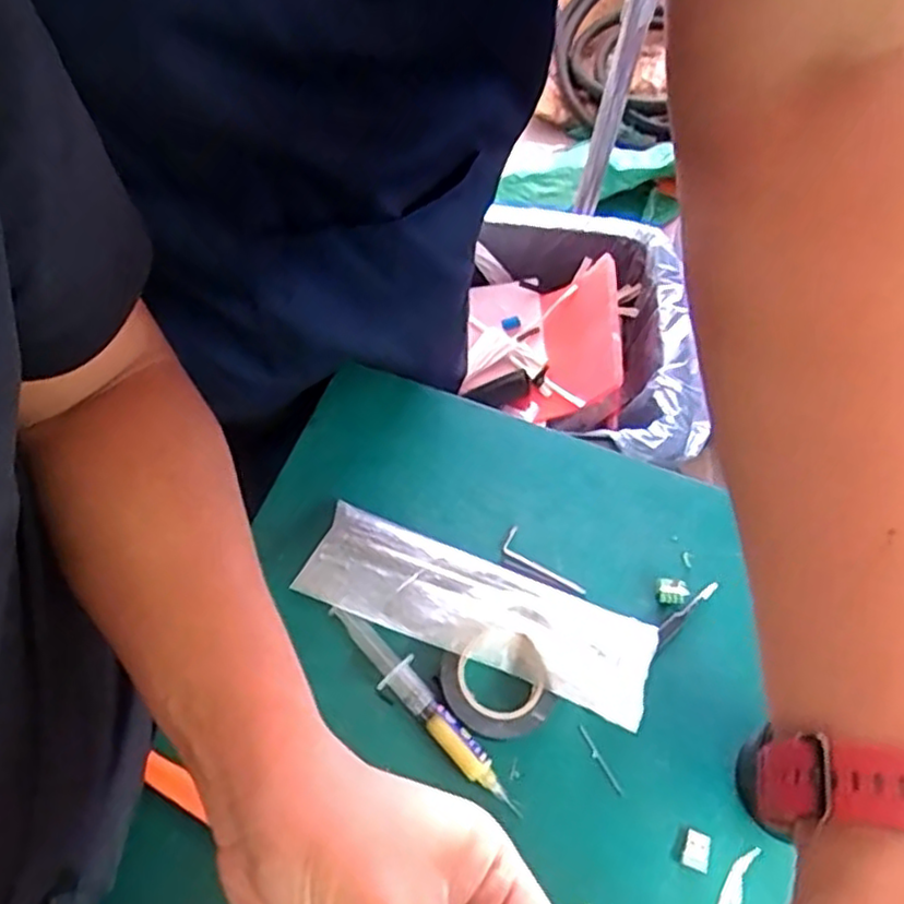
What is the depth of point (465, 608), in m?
0.466
